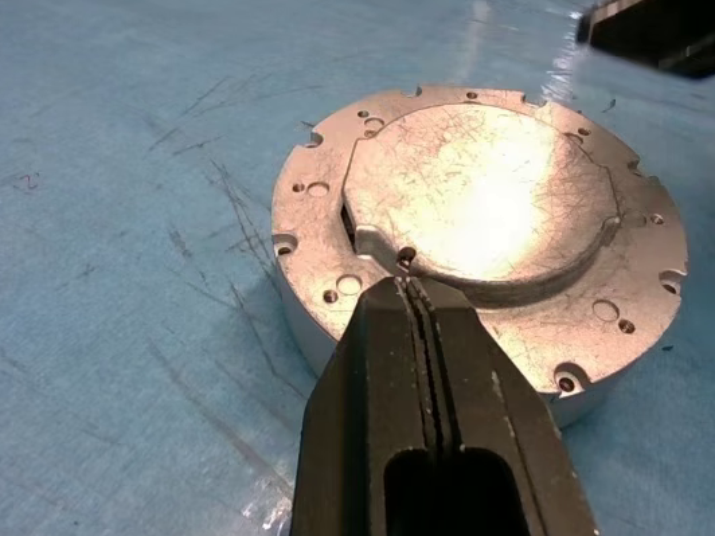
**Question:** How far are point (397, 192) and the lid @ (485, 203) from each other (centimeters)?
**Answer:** 2.0 cm

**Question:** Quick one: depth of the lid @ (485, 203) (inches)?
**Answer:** 4.7 in

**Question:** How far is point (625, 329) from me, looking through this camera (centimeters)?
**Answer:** 10.9 cm

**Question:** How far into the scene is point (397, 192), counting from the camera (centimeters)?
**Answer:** 12.0 cm

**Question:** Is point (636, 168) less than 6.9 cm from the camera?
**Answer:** No

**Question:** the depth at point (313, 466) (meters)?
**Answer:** 0.061 m

